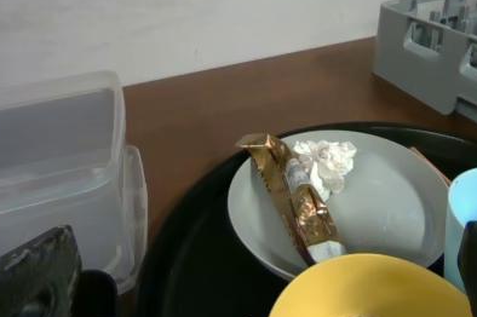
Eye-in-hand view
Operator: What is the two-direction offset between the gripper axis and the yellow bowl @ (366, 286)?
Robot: Right by 2.2 inches and down by 4.9 inches.
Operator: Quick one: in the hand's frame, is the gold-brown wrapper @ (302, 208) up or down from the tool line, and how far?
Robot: Down by 5.2 inches.
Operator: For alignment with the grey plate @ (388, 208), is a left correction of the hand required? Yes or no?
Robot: No.
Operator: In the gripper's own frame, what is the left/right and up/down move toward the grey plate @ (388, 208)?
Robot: Right by 4.0 inches and down by 6.2 inches.
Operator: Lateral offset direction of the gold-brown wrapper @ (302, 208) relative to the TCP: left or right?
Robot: Right.
